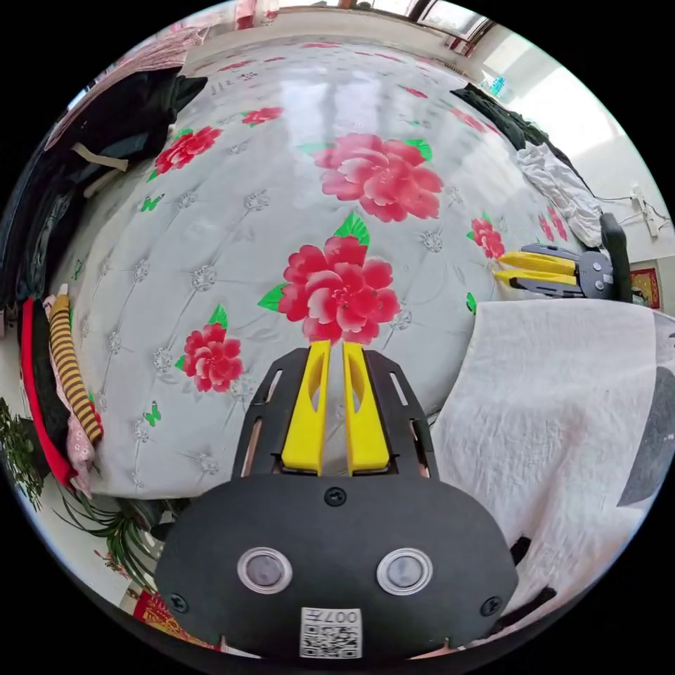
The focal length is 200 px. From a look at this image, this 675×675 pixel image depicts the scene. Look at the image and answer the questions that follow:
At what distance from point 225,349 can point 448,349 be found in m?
0.26

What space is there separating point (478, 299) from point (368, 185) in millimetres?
214

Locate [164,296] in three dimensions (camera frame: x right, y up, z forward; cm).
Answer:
(-21.9, 5.9, 18.5)

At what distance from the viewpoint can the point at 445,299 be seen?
22.3cm

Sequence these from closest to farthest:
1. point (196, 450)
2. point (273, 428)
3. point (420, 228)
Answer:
point (273, 428), point (196, 450), point (420, 228)

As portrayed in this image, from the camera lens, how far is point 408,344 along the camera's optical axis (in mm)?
215

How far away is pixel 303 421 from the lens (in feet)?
0.24

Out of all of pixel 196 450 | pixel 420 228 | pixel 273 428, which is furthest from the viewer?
pixel 420 228

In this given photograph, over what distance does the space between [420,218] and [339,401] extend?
10.06 inches

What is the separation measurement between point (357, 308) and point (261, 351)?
0.11m

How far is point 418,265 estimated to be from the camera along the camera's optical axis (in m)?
0.22

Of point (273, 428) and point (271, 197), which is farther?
point (271, 197)

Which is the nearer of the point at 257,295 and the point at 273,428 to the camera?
the point at 273,428

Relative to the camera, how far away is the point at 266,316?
0.659 ft

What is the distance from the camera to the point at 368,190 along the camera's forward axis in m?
0.21

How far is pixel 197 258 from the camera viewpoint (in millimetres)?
190

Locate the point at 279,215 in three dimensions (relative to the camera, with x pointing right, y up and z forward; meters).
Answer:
(-0.072, 0.152, 0.201)

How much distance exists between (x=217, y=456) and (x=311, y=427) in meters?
0.20

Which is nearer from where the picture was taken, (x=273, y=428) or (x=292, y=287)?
(x=273, y=428)

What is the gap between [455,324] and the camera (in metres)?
0.22

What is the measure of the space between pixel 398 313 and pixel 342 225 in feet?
0.40

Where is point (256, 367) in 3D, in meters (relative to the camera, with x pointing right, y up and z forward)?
(-0.087, -0.025, 0.198)

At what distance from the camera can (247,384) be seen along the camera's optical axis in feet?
0.64
